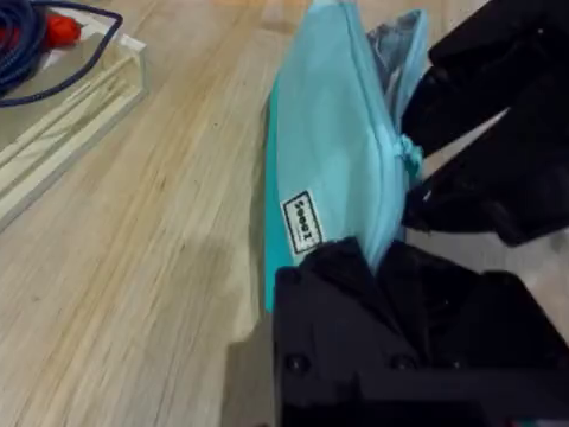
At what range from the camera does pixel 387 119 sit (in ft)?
0.68

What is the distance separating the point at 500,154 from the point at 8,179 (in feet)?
0.85

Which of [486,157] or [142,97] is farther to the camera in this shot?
[142,97]

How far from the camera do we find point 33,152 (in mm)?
265

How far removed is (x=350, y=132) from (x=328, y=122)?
0.02 m

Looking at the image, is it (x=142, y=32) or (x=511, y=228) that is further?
(x=142, y=32)

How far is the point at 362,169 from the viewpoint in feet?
0.69

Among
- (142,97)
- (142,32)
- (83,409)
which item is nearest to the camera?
(83,409)

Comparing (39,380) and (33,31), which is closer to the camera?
(39,380)

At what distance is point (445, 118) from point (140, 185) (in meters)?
0.18

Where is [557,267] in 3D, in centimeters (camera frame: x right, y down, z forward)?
(19.0, 3.8, 30.9)

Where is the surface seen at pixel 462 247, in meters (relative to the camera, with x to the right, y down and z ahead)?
(0.122, 0.023, 0.302)

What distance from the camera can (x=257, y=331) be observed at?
0.785 feet

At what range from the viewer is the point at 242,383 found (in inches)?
8.76

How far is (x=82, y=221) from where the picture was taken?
255 mm

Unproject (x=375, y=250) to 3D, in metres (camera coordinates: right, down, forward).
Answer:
(0.041, 0.017, 0.200)

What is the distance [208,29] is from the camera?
15.10 inches

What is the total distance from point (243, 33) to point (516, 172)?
0.976ft

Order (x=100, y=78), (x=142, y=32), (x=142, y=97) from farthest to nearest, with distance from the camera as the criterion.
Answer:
(x=142, y=32) > (x=142, y=97) > (x=100, y=78)

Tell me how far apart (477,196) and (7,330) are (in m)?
0.23

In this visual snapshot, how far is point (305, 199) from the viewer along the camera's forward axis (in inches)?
9.25

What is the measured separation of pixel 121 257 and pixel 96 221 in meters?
0.03

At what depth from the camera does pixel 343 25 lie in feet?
0.83
